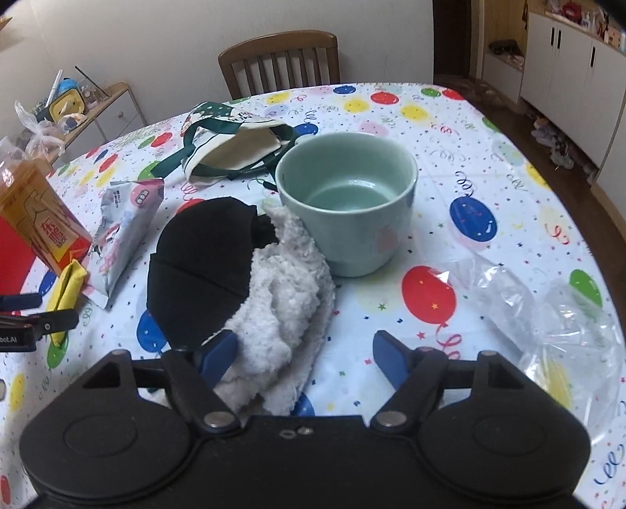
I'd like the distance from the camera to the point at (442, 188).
0.250 m
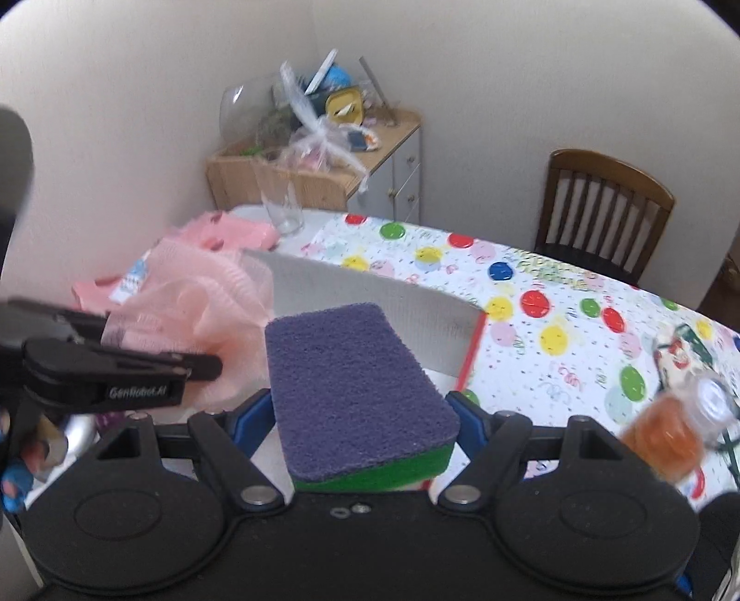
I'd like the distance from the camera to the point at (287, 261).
0.358 m
